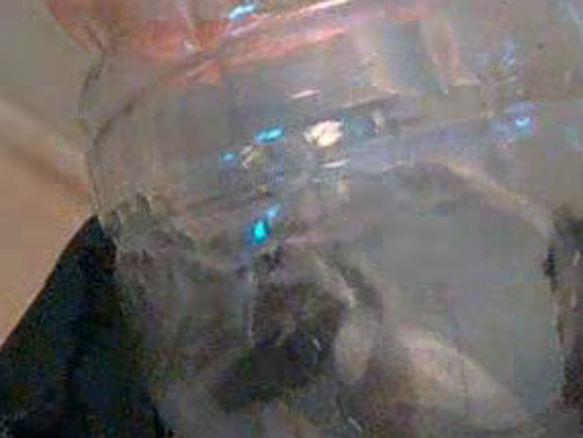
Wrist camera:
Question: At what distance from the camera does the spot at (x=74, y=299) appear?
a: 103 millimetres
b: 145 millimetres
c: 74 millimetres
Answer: c: 74 millimetres

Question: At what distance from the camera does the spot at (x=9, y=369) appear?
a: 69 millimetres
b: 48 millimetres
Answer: a: 69 millimetres

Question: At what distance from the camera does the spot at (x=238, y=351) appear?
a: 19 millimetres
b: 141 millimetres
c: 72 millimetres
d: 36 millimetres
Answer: c: 72 millimetres

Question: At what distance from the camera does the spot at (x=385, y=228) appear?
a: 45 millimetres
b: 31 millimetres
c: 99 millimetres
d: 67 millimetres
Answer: d: 67 millimetres

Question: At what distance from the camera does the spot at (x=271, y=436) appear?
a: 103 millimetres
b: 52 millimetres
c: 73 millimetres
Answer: c: 73 millimetres

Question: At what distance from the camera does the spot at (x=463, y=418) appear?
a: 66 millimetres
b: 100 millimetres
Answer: a: 66 millimetres

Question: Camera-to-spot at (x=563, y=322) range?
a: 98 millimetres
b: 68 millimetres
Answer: b: 68 millimetres

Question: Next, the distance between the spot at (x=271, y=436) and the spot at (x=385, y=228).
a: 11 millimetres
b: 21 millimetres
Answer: b: 21 millimetres

